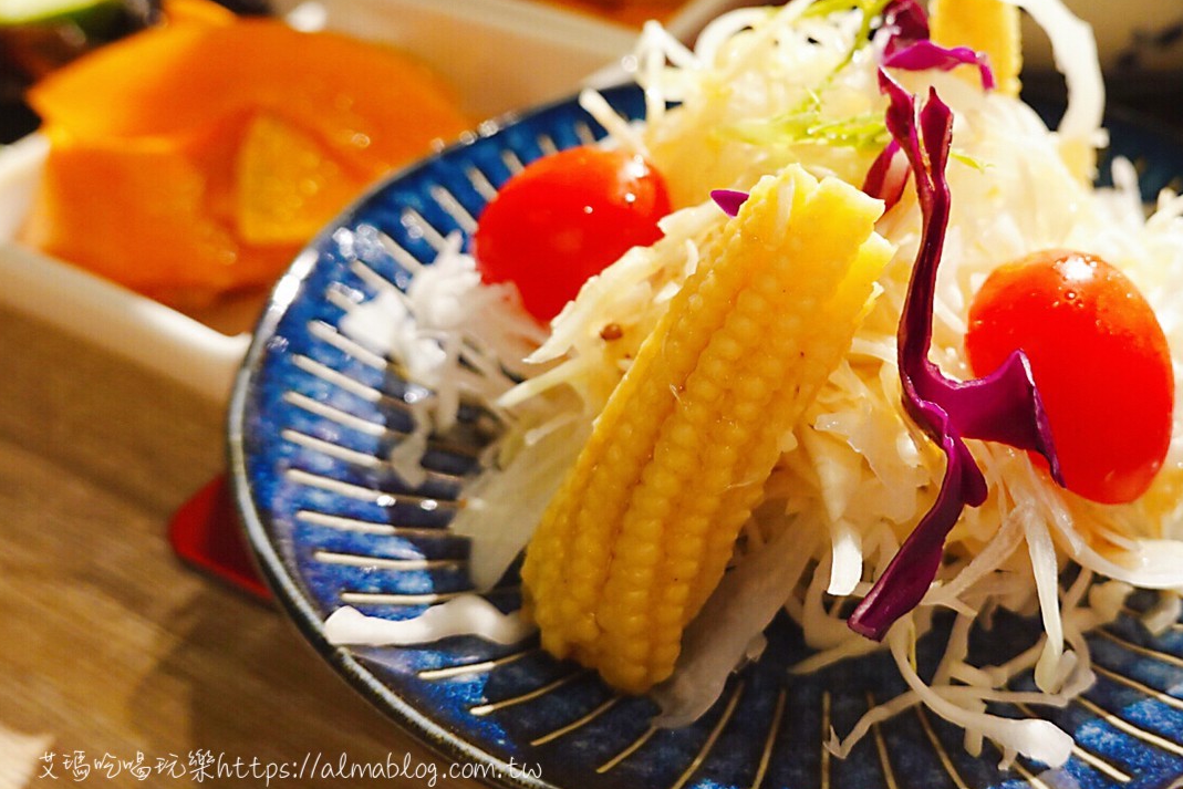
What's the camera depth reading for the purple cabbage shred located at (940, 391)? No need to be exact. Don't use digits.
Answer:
one hundred fifty-nine millimetres
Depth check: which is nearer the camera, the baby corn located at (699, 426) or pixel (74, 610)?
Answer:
the baby corn located at (699, 426)
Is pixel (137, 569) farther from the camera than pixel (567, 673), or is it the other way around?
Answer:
pixel (137, 569)
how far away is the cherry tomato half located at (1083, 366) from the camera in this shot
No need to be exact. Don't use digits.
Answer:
one hundred sixty-five millimetres
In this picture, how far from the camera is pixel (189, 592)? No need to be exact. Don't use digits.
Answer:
one hundred eighty-four millimetres
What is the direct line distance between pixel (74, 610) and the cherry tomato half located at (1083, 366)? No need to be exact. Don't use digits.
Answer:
one hundred sixteen millimetres
